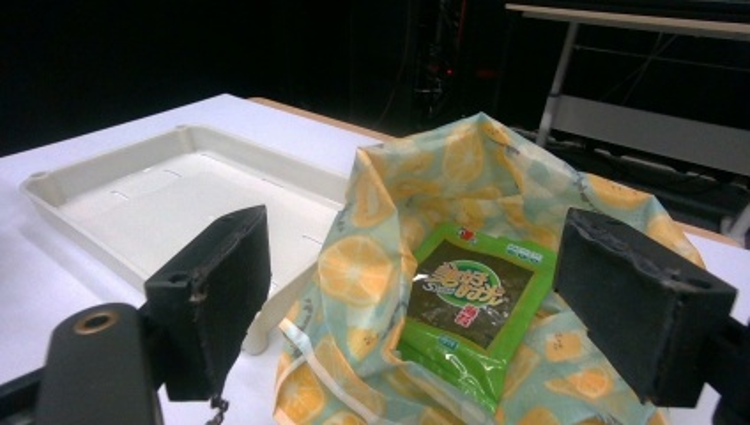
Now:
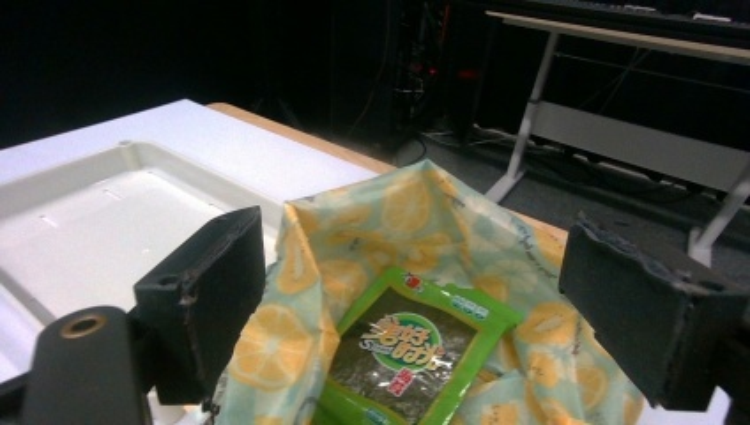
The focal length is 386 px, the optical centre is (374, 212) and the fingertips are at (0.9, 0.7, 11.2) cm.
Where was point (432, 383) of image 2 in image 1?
[496, 315]
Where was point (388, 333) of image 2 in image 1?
[448, 277]
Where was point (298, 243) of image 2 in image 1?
[372, 183]
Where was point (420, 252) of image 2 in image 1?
[466, 214]
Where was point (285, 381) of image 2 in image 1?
[370, 300]
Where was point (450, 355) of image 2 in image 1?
[510, 292]
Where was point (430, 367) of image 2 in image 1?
[493, 303]
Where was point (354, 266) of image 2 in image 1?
[411, 220]
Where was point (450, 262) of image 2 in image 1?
[496, 223]
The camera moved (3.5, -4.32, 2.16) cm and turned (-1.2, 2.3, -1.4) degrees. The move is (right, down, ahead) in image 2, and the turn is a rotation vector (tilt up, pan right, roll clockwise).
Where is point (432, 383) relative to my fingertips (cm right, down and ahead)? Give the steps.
Same point in image 1: (496, 315)
Lens distortion: small
Corrected for the turn = (496, 315) rotated by (1.2, -2.3, 1.4) degrees = (476, 308)
Parallax in y = 308 - 383 = -75 px
Pixels from centre = 308 - 212 = 96 px
Depth = (focal length * move down - pixels from centre * move ahead) / parallax = (386 * (-4.32) - 96 * 2.16) / (-75) = (-1667.52 - 207.36) / (-75) = -1874.88 / (-75) = 25.0 cm
Right of the camera = (x - centre x) * depth / focal length = (432 - 374) * 25.0 / 386 = 3.8 cm
Down from the camera = (y - centre y) * depth / focal length = (383 - 212) * 25.0 / 386 = 11.1 cm
Offset = (right, down, depth) - fingertips = (3.8, 11.1, 25.0) - (0.9, 0.7, 11.2) = (2.9, 10.4, 13.8) cm
Would the fingertips close on that exact spot? no
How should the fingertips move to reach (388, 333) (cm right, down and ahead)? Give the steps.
Same point in image 1: (448, 277)
Lens distortion: small
Corrected for the turn = (448, 277) rotated by (1.2, -2.3, 1.4) degrees = (430, 270)
Parallax in y = 270 - 333 = -63 px
Pixels from centre = 270 - 212 = 58 px
Depth = (focal length * move down - pixels from centre * move ahead) / parallax = (386 * (-4.32) - 58 * 2.16) / (-63) = (-1667.52 - 125.28) / (-63) = -1792.8 / (-63) = 28.5 cm
Right of the camera = (x - centre x) * depth / focal length = (388 - 374) * 28.5 / 386 = 1.0 cm
Down from the camera = (y - centre y) * depth / focal length = (333 - 212) * 28.5 / 386 = 8.9 cm
Offset = (right, down, depth) - fingertips = (1.0, 8.9, 28.5) - (0.9, 0.7, 11.2) = (0.1, 8.2, 17.3) cm
Would the fingertips close on that exact spot? no
